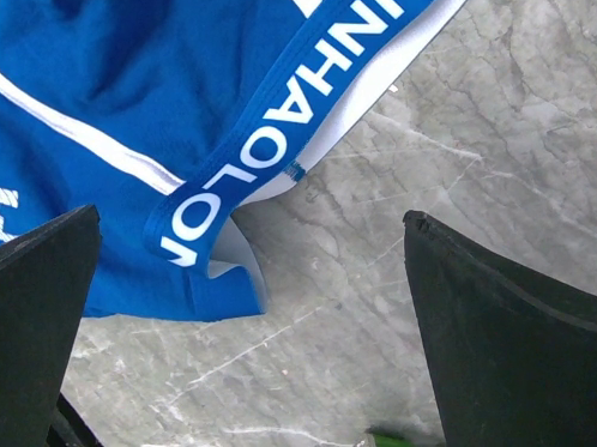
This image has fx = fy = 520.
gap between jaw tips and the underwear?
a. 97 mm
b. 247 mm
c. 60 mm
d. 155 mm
a
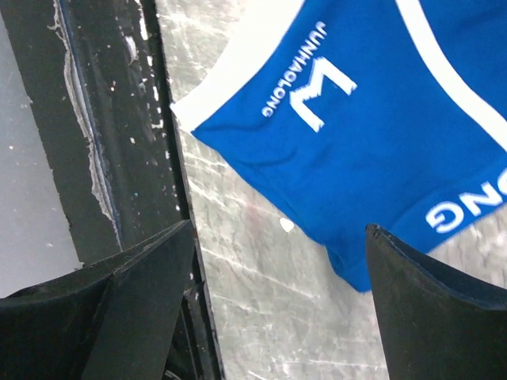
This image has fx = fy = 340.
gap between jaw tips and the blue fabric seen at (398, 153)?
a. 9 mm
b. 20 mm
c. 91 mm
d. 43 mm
c
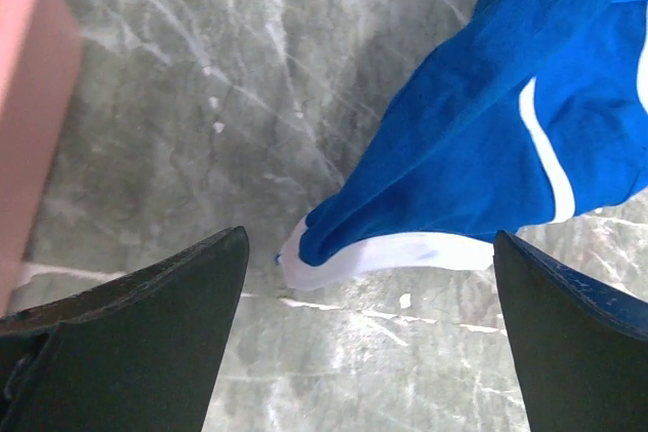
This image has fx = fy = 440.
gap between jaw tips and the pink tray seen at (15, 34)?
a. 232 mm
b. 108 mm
b
